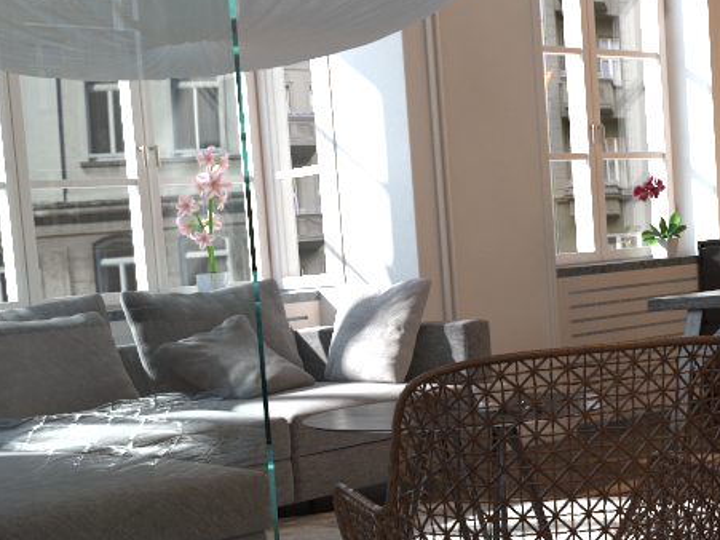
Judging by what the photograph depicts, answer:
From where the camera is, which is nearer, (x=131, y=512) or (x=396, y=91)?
(x=131, y=512)

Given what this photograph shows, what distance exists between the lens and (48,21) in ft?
6.66

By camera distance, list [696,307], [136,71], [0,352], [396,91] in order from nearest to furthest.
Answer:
[136,71], [0,352], [696,307], [396,91]

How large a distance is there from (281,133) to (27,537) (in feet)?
102

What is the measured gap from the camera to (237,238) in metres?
1.77

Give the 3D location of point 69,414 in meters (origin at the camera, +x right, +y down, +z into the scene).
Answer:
(-0.43, 0.21, 2.06)

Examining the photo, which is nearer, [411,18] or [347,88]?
[411,18]

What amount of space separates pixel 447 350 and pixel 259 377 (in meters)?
3.90

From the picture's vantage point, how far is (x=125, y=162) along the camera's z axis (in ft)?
6.31

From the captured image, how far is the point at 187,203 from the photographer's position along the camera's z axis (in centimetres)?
183

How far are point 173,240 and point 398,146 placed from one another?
447 cm

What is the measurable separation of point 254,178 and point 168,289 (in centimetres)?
501

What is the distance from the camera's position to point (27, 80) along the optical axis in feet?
6.82

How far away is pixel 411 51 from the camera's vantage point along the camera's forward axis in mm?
6277

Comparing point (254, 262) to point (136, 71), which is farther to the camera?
point (136, 71)

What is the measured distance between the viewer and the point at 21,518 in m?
2.17

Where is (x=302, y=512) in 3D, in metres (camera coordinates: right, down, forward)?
(-0.21, 0.91, 5.26)

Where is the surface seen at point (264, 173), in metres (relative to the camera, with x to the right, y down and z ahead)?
(-0.47, -0.46, 6.91)

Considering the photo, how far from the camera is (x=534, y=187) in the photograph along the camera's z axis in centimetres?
683

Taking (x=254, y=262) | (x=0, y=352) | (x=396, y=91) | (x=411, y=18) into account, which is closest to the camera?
(x=254, y=262)

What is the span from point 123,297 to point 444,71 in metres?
4.62

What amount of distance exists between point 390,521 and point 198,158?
95 centimetres

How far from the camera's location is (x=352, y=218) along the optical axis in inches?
256
